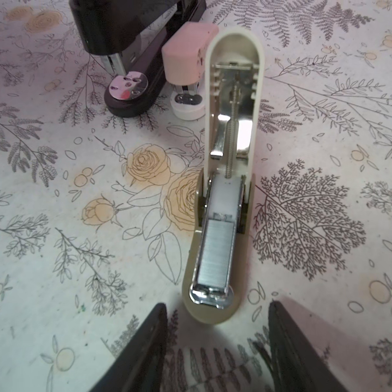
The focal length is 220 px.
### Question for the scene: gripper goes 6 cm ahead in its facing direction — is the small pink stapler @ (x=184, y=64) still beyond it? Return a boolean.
True

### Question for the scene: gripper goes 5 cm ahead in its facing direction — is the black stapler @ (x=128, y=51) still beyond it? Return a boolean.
True

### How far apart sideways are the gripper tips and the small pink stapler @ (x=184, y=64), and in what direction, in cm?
1.6 cm to the left.

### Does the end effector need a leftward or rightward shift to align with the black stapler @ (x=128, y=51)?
Left.

